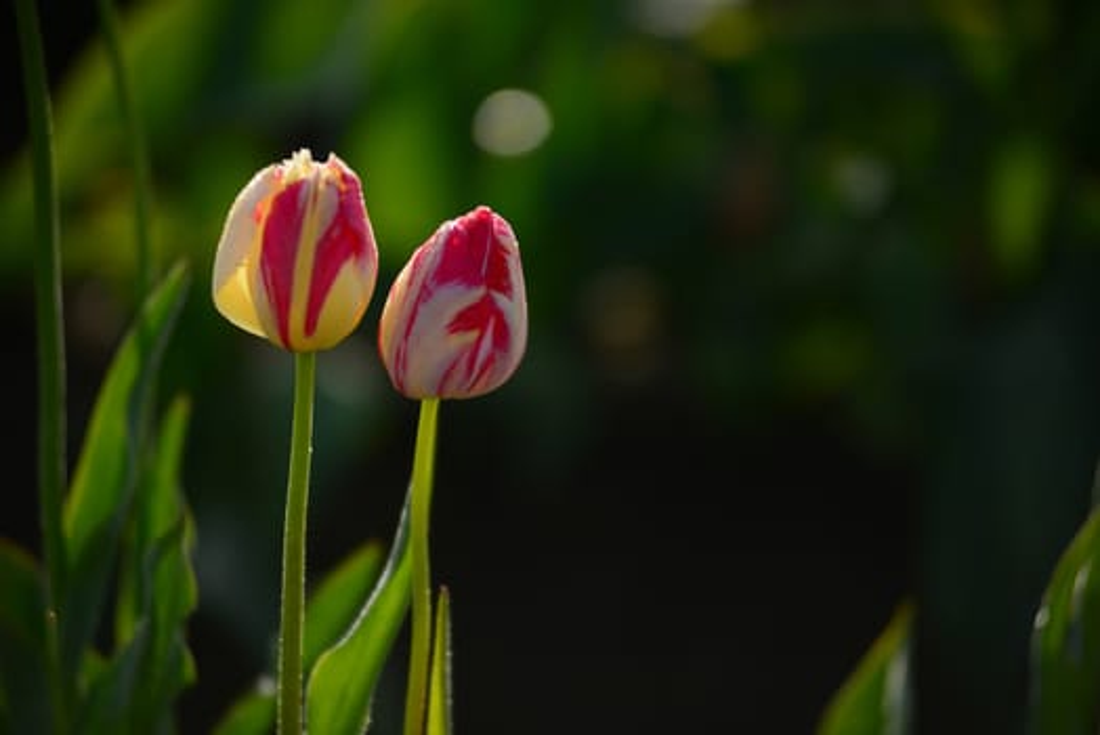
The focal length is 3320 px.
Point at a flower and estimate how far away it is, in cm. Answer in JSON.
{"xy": [297, 255], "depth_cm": 98.5}
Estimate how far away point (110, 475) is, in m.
1.174
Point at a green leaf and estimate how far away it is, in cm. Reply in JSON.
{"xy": [112, 465], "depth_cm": 117.6}
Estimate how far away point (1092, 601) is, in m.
1.128
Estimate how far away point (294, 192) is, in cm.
98.4
